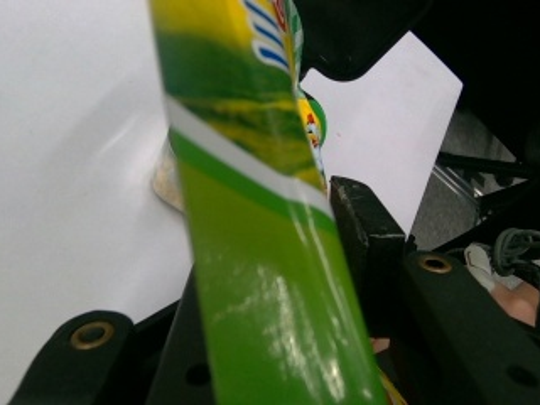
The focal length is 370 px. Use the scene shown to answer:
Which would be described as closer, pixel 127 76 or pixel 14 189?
pixel 14 189

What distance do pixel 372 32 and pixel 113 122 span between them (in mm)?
169

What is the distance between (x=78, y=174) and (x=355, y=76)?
0.174 m

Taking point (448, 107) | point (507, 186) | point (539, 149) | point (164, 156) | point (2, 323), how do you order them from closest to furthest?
1. point (2, 323)
2. point (164, 156)
3. point (539, 149)
4. point (448, 107)
5. point (507, 186)

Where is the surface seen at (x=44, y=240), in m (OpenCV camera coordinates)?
(-0.127, 0.021, 0.205)

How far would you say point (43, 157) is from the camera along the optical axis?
8.55 inches

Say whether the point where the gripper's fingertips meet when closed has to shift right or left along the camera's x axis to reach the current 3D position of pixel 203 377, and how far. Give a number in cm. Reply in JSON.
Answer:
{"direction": "left", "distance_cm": 1.9}

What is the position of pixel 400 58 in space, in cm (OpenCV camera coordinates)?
(14.0, -15.5, 39.3)

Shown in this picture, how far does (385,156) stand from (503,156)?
1383 millimetres

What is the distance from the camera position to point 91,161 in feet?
0.751

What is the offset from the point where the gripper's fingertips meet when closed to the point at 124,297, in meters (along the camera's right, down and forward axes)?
(-0.095, 0.054, 0.103)

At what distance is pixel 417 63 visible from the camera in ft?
1.322

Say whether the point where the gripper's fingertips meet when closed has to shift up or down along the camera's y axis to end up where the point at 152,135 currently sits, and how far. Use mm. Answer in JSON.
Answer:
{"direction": "up", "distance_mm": 48}

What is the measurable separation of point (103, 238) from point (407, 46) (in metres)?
0.368

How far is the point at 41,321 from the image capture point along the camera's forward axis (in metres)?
0.193

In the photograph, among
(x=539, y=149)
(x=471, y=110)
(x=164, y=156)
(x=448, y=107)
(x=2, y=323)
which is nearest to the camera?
(x=2, y=323)

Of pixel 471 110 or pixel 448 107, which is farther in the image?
pixel 471 110

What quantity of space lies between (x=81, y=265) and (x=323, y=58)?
0.181m

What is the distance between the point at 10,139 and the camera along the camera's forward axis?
212mm

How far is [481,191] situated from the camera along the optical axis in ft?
4.691

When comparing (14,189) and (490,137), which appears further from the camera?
(490,137)

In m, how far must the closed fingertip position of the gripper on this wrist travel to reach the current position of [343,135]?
0.230

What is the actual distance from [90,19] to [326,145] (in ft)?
0.661

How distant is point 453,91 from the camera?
0.416 metres

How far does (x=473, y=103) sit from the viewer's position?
1.286m

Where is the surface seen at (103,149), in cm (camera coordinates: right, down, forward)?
(-10.7, -3.4, 23.4)

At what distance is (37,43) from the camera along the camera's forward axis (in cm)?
23.5
